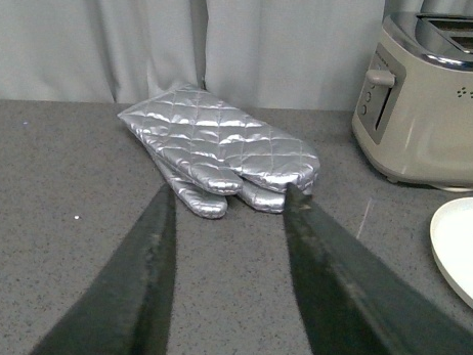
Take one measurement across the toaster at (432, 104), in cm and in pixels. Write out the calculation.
Physical size ~ 22.4 cm
Edges: (432, 15), (432, 185)
Apparent size = 185 - 15 = 170 px
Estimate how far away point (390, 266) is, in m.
0.430
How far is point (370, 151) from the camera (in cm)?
55.2
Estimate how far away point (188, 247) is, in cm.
44.4
